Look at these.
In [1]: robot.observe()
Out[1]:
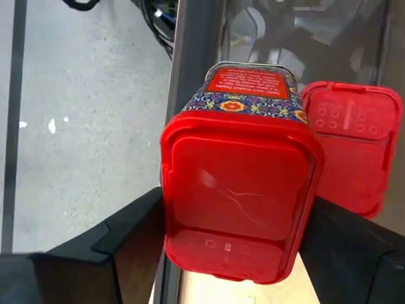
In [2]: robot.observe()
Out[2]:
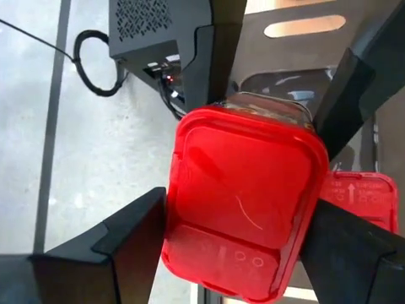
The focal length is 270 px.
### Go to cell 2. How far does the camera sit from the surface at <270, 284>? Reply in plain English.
3.9 inches.

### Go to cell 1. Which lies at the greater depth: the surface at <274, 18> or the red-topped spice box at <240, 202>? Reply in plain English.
The surface at <274, 18> is more distant.

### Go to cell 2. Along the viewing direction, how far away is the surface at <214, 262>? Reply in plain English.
I'd estimate 4.0 inches.

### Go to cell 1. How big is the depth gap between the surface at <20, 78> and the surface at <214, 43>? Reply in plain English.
Looks like 42.3 inches.

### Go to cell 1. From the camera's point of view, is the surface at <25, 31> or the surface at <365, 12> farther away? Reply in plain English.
I think the surface at <25, 31>.

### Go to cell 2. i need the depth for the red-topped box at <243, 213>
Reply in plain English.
Around 3.5 inches.

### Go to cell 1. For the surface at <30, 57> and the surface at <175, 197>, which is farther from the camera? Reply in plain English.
Probably the surface at <30, 57>.

